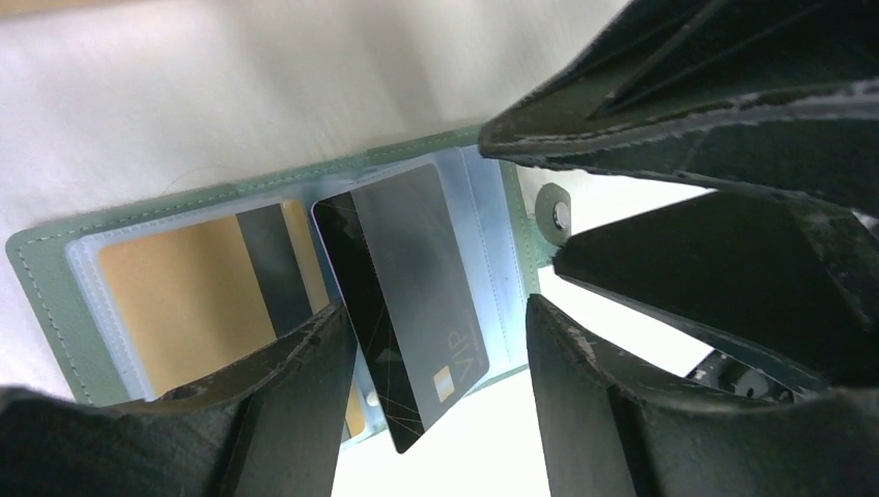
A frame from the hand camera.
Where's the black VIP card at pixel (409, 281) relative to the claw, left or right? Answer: Left
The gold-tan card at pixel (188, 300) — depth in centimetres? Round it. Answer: 14 centimeters
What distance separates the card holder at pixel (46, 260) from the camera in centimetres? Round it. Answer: 13 centimeters
